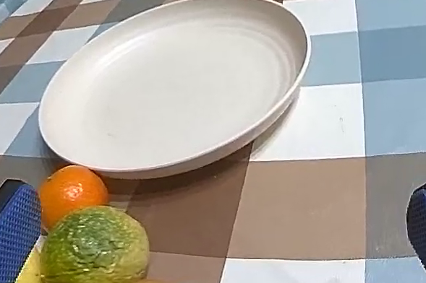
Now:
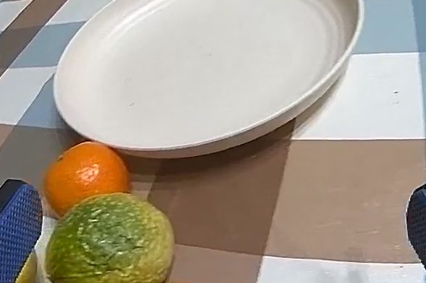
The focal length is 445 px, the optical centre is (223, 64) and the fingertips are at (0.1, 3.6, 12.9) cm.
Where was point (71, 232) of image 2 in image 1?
[62, 237]
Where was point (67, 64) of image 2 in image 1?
[50, 99]
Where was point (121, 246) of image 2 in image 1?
[105, 247]
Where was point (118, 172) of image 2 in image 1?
[100, 190]
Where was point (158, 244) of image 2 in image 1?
[136, 246]
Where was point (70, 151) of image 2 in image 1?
[56, 173]
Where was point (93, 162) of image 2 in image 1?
[78, 181]
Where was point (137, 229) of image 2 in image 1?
[118, 234]
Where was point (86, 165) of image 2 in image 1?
[71, 184]
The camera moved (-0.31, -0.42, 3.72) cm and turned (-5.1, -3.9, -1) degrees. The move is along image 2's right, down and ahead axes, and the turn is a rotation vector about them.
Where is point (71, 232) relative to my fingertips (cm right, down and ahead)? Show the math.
Same point in image 1: (62, 237)
Lens distortion: too large to triangulate
Depth: about 15.8 cm
Right of the camera: about -6.0 cm
Down from the camera: about 6.6 cm
Offset = (right, down, depth) - fingertips = (-6.0, 6.6, 15.8) - (0.1, 3.6, 12.9) = (-6.1, 3.0, 2.9) cm
Between the fingers? no
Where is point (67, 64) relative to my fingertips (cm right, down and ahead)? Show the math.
Same point in image 1: (50, 99)
Lens distortion: too large to triangulate
Depth: about 30.0 cm
Right of the camera: about -11.0 cm
Down from the camera: about 0.0 cm
Offset = (right, down, depth) - fingertips = (-11.0, 0.0, 30.0) - (0.1, 3.6, 12.9) = (-11.1, -3.6, 17.1) cm
Between the fingers? no
